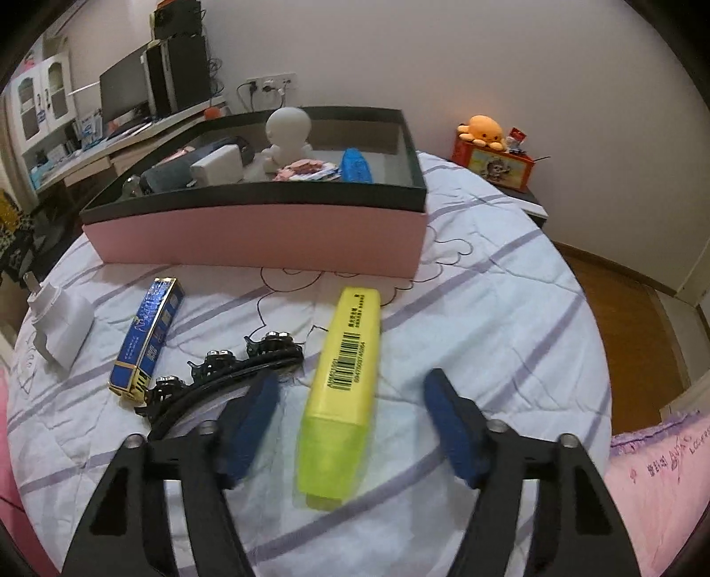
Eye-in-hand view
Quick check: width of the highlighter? 2.5 cm
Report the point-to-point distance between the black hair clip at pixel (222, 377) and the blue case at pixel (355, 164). 21.2 cm
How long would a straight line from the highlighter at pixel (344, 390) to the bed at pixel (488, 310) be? 9.9 cm
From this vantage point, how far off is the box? 15.2 cm
